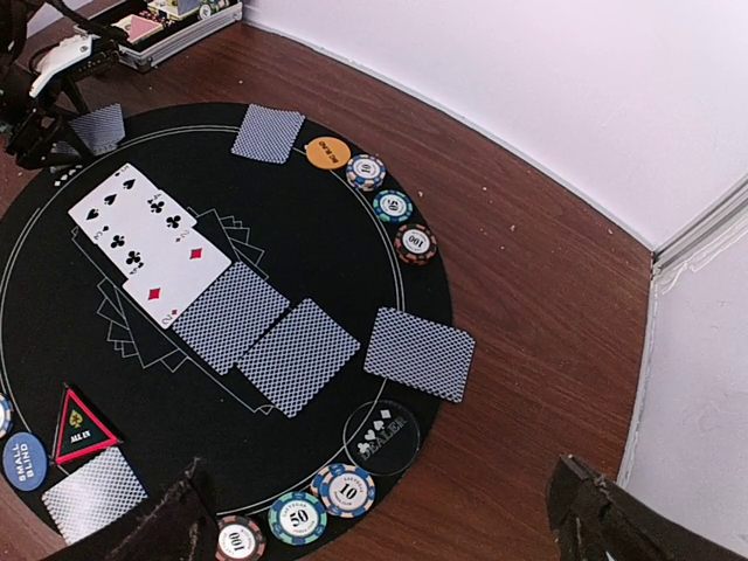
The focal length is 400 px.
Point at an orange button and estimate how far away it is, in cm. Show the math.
Position in the image: (326, 152)
Edges: (306, 153), (351, 153)
Size in the image = 351 − 306 = 45 px
Actual size ≈ 4.8 cm
Depth = focal length × actual size / size in the image = 400 × 4.8 / 45 = 42.7 cm
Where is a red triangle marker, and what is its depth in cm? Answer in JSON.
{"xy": [77, 430], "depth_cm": 23.1}
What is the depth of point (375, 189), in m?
0.408
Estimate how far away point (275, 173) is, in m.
0.390
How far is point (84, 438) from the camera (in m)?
0.230
